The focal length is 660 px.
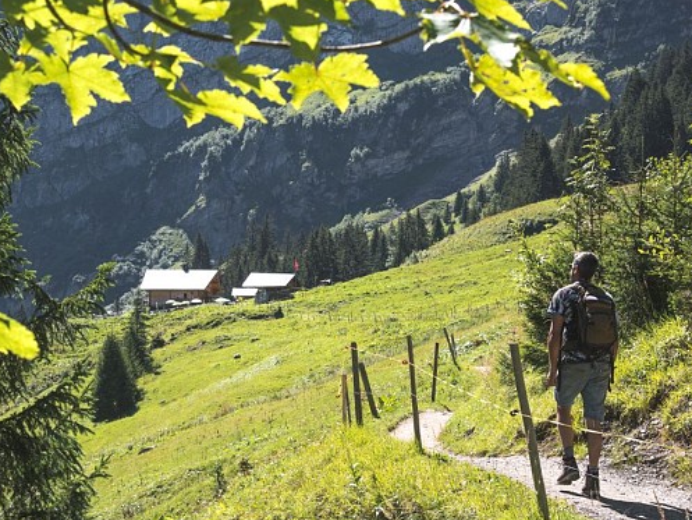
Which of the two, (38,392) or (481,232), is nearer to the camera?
(38,392)

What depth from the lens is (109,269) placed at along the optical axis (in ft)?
27.5

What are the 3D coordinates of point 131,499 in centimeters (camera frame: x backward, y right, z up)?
(-2055, -673, -752)

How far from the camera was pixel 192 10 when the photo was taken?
136 centimetres

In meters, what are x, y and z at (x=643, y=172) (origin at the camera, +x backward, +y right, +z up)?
(-11.20, 5.01, 1.47)

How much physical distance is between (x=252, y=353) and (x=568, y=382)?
150ft

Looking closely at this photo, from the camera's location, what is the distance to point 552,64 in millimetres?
1328

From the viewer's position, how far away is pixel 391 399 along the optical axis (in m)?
19.1

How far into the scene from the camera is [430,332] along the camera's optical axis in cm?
3623

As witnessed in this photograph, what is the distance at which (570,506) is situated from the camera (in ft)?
22.6

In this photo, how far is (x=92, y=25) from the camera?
146 centimetres

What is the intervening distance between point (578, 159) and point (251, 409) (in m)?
22.2

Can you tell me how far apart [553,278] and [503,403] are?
2.78 meters

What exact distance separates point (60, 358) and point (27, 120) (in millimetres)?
3432

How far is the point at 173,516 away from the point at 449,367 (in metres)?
11.2

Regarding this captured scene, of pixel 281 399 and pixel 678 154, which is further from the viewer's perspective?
pixel 281 399

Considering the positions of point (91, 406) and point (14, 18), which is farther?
point (91, 406)

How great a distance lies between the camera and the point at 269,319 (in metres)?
67.1

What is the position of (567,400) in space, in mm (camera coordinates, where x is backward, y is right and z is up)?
(-7597, 2551, -1624)

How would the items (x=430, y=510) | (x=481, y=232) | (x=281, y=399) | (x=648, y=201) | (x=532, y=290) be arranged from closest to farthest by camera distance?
(x=430, y=510)
(x=648, y=201)
(x=532, y=290)
(x=281, y=399)
(x=481, y=232)

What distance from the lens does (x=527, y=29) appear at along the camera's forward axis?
4.63 ft

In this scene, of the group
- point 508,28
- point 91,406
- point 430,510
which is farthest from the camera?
point 91,406

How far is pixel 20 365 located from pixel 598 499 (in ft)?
22.2
